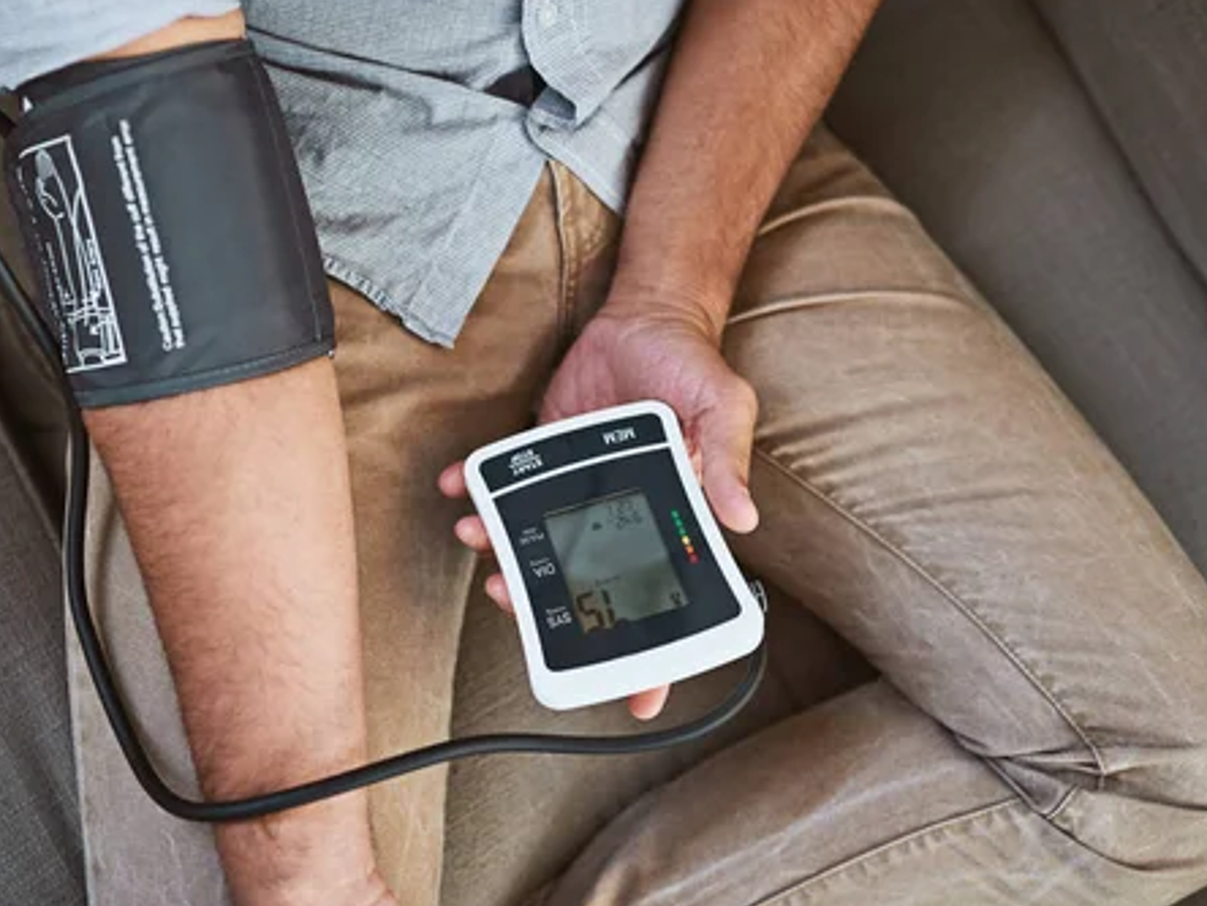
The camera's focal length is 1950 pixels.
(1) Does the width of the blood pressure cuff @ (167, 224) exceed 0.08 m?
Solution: yes
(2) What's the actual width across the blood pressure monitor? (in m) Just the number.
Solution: 0.10
